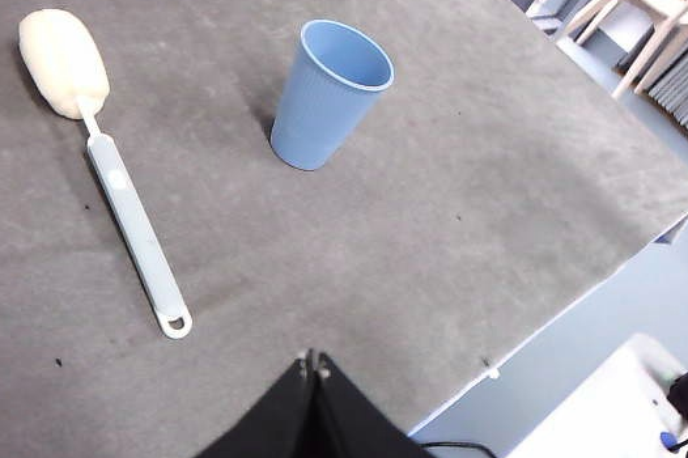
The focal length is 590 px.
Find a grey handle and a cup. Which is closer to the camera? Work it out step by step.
Grey handle: at (151, 262), depth ~ 39.4 cm
Cup: at (327, 107), depth ~ 46.3 cm
Depths: 39.4 < 46.3
Closer: grey handle
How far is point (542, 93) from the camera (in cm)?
82.7
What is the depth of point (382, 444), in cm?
9.0
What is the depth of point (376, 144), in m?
0.60
